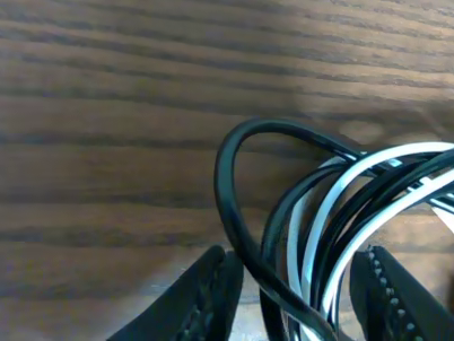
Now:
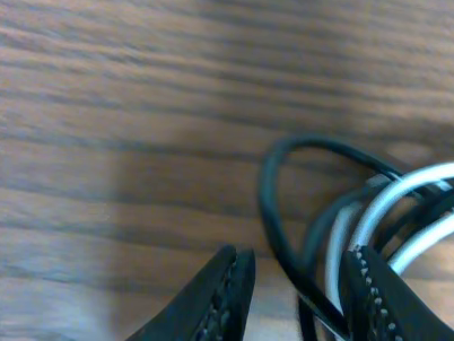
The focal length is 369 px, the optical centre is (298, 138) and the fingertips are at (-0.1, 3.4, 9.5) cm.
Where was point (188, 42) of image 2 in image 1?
[121, 16]
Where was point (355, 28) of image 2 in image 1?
[306, 3]
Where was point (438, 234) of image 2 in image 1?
[394, 211]
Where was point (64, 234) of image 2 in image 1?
out of view
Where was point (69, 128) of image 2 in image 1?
out of view
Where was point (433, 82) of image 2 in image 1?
[384, 60]
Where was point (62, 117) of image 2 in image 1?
out of view
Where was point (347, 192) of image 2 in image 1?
[307, 176]
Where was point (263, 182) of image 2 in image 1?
[219, 173]
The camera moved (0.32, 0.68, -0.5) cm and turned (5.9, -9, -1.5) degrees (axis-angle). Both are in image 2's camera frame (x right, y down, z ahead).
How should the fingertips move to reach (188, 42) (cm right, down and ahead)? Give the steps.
Same point in image 1: (121, 16)
Lens distortion: small
Without the rotation = (121, 16) rotated by (-5.9, 9, 1.5) degrees = (194, 59)
Parallax in y = 59 - 42 = 17 px
Pixels from centre = 59 - 138 = -79 px
Depth = (focal length · move down - pixels from centre · move ahead) / parallax = (369 · 0.68 - (-79) · (-0.5)) / 17 = (250.92 - 39.5) / 17 = 211.42 / 17 = 12.4 cm
Right of the camera = (x - centre x) · depth / focal length = (188 - 298) · 12.4 / 369 = -3.7 cm
Down from the camera = (y - centre y) · depth / focal length = (42 - 138) · 12.4 / 369 = -3.2 cm
Offset = (right, down, depth) - fingertips = (-3.7, -3.2, 12.4) - (-0.1, 3.4, 9.5) = (-3.6, -6.6, 2.9) cm
Would the fingertips close on that exact spot? no
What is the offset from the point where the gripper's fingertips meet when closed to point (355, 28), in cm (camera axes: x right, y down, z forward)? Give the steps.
Same point in image 1: (306, 3)
Lens distortion: small
Without the rotation = (306, 3) rotated by (-5.9, 9, 1.5) degrees = (367, 44)
Parallax in y = 44 - 28 = 16 px
Pixels from centre = 44 - 138 = -94 px
Depth = (focal length · move down - pixels from centre · move ahead) / parallax = (369 · 0.68 - (-94) · (-0.5)) / 16 = (250.92 - 47) / 16 = 203.92 / 16 = 12.7 cm
Right of the camera = (x - centre x) · depth / focal length = (355 - 298) · 12.7 / 369 = 2.0 cm
Down from the camera = (y - centre y) · depth / focal length = (28 - 138) · 12.7 / 369 = -3.8 cm
Offset = (right, down, depth) - fingertips = (2.0, -3.8, 12.7) - (-0.1, 3.4, 9.5) = (2.1, -7.2, 3.2) cm
Would the fingertips close on that exact spot? no
